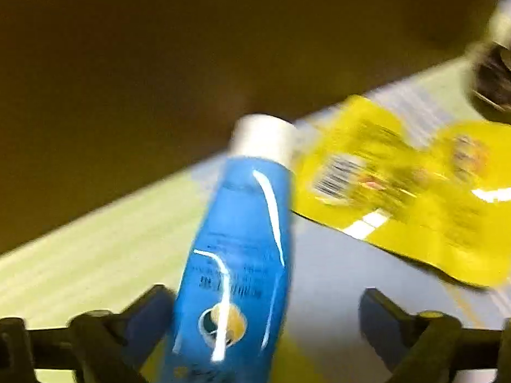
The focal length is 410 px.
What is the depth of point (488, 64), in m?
0.198
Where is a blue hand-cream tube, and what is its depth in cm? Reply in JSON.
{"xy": [231, 299], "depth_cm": 14.0}
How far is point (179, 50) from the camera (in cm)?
13.1
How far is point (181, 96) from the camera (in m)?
0.150
